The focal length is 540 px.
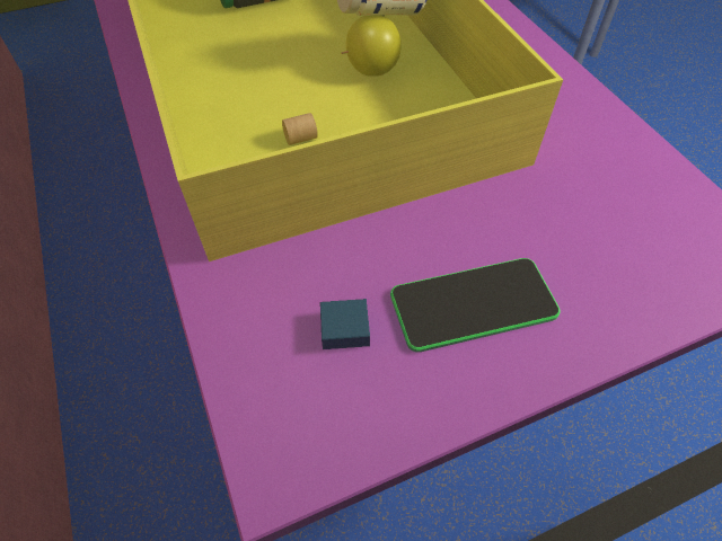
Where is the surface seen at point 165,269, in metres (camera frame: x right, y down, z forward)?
(-0.486, -0.001, 1.350)

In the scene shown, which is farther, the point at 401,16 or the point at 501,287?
the point at 401,16

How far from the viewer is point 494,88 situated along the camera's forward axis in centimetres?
68.3

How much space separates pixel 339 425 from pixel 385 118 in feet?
1.348

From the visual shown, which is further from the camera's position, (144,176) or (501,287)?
(144,176)

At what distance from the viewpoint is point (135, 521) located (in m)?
1.013

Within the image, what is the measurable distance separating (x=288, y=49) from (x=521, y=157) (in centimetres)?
38.9

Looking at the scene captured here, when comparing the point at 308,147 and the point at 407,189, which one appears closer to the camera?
the point at 308,147

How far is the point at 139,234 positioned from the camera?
4.645 feet

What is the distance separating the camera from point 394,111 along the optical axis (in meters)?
0.718

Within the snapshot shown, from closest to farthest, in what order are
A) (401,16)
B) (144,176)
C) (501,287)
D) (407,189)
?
(501,287)
(407,189)
(144,176)
(401,16)

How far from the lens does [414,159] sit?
57.4 cm

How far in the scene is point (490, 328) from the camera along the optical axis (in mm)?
521

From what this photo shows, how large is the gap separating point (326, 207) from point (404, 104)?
233 millimetres

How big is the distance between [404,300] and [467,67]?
1.219ft

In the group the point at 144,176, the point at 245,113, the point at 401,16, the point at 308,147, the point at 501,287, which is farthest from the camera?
the point at 401,16

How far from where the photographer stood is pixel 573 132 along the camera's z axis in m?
0.697

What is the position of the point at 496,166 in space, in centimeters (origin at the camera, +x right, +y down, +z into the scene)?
(15.9, -12.2, 63.7)

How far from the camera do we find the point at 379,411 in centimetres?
48.1

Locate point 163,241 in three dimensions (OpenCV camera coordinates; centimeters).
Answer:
(-21.6, -3.1, 59.4)

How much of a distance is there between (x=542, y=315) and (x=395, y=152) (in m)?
0.218

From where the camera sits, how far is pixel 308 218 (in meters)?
0.583

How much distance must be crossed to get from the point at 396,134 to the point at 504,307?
0.658ft
